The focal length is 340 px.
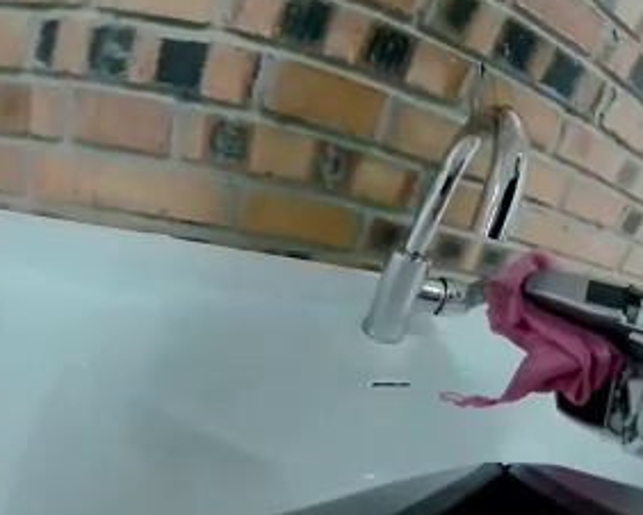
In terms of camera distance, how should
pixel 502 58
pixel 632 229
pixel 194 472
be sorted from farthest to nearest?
pixel 632 229 > pixel 502 58 > pixel 194 472

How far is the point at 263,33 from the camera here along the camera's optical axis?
0.306 metres

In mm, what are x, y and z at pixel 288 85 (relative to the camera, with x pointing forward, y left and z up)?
(328, 39, 158)

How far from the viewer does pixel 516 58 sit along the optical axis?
0.967ft

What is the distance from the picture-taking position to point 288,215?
39.0 cm

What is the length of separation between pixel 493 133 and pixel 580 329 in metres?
0.154

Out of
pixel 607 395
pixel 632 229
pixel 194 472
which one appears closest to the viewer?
pixel 607 395

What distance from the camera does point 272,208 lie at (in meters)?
0.386

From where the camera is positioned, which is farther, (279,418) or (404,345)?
(404,345)

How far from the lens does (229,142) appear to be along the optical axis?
35.4 cm

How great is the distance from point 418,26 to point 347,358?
1.096 feet

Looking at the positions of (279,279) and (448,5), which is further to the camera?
(279,279)

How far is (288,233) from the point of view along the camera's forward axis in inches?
15.72

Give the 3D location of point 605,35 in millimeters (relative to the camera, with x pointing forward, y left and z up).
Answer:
(264, -284, 272)

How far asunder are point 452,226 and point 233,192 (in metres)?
0.242

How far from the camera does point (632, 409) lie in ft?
0.481

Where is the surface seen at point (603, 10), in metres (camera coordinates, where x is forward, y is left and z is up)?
(0.252, -0.270, 0.295)

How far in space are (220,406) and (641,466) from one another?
0.475 m

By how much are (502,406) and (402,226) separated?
0.242 metres

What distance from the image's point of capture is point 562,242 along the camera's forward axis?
15.60 inches

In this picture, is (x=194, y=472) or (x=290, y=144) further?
(x=290, y=144)

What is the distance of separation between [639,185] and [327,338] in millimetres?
477

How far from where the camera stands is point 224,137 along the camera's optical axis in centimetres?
35.2
